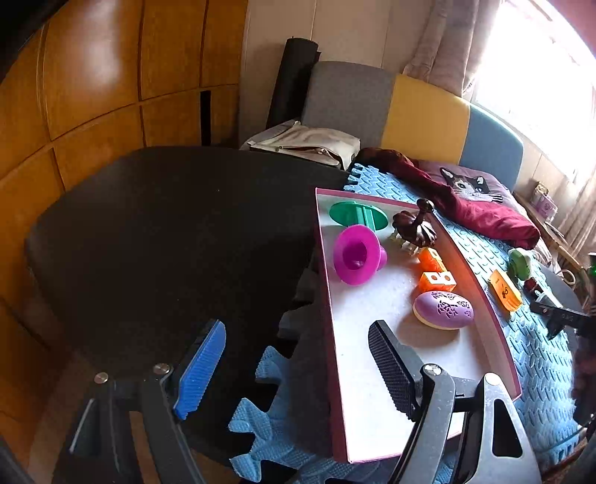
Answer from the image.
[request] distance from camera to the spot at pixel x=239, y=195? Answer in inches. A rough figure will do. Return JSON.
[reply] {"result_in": 14}
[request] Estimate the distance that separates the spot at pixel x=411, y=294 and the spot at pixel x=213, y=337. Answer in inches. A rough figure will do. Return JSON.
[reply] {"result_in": 8}
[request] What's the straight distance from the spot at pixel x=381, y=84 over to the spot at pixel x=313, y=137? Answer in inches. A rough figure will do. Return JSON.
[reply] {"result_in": 19}
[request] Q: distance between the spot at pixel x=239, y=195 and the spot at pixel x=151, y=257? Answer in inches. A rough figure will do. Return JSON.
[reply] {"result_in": 7}
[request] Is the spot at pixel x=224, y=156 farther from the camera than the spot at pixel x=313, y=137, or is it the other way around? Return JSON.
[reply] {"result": "spot at pixel x=313, y=137"}
